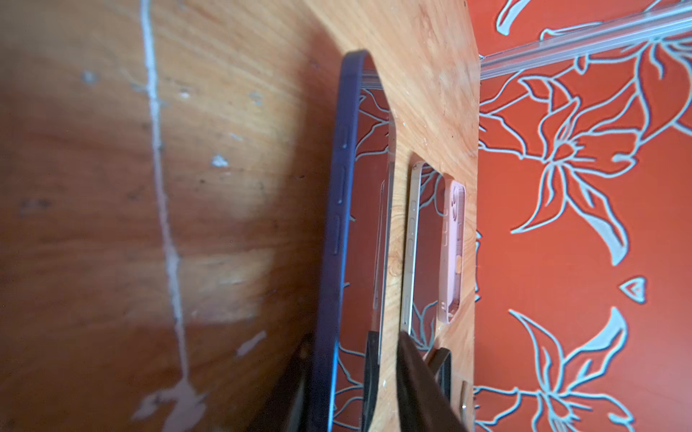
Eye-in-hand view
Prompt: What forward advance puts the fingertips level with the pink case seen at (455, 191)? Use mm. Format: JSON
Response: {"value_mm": 205}

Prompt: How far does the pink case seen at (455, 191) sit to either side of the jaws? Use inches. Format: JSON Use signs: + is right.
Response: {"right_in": 5.0}

